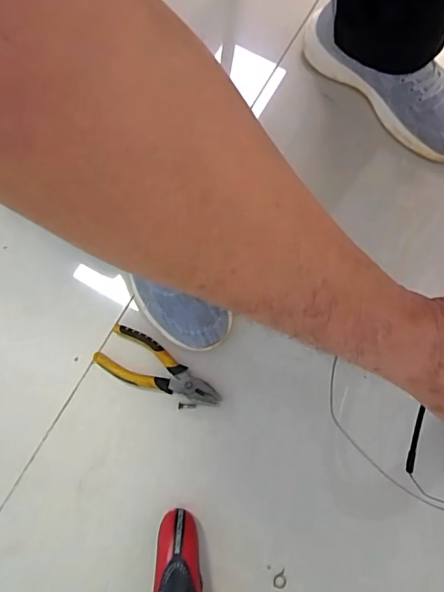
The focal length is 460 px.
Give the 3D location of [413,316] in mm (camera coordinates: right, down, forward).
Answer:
(91, 10, 217)

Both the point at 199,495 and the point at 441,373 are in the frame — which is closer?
the point at 441,373

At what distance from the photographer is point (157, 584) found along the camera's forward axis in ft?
1.567

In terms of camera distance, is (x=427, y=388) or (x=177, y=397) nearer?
(x=427, y=388)

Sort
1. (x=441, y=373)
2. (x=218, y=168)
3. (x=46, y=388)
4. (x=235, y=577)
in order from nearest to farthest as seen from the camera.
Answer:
(x=218, y=168), (x=441, y=373), (x=235, y=577), (x=46, y=388)

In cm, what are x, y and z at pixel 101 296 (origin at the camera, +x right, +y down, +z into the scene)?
(-15.7, 0.0, 59.5)

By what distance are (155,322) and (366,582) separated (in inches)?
15.14

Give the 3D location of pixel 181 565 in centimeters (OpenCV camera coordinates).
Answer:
(-4.2, 28.0, 47.6)

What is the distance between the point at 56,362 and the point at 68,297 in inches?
3.43

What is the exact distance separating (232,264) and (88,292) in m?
0.468

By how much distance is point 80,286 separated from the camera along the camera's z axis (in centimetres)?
60.6

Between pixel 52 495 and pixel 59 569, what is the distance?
0.081 metres

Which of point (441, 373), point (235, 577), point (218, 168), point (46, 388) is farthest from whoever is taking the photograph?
point (46, 388)

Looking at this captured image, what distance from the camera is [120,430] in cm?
56.1

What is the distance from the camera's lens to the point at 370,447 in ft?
1.797

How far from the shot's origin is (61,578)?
1.710 ft

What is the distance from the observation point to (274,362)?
56.2cm

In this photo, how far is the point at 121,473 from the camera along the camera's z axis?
0.550 meters

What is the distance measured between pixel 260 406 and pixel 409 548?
0.760ft

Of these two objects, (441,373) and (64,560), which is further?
(64,560)

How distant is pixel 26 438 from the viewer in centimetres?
56.0

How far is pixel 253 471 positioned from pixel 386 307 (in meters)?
0.393

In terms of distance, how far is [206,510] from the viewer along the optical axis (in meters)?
0.534
